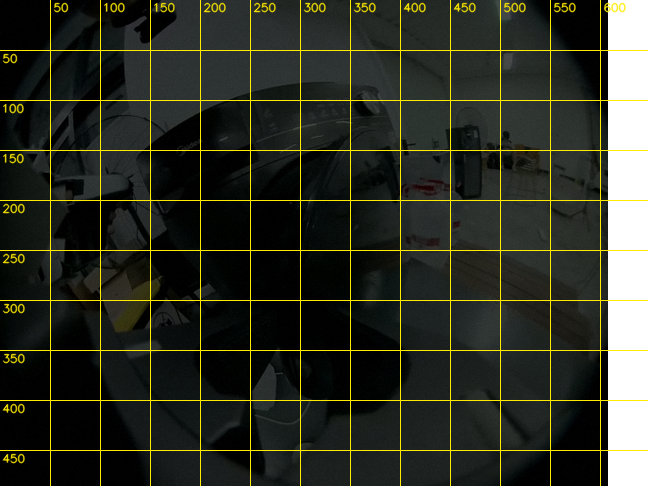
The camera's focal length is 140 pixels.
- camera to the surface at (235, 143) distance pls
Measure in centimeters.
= 18.9
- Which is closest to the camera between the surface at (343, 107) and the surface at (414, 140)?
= surface at (343, 107)
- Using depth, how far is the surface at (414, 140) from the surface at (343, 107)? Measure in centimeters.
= 181.9
